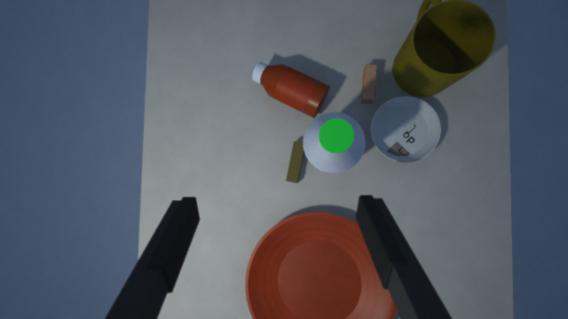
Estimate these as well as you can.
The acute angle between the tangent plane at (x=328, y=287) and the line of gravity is 90 degrees.
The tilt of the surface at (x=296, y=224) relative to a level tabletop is 28 degrees.
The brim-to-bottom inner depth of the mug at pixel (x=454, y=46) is 8.5 cm.
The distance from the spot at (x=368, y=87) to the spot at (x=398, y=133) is 8.1 cm.
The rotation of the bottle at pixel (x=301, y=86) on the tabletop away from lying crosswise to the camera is 28 degrees.
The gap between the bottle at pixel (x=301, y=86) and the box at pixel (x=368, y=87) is 4.8 cm.
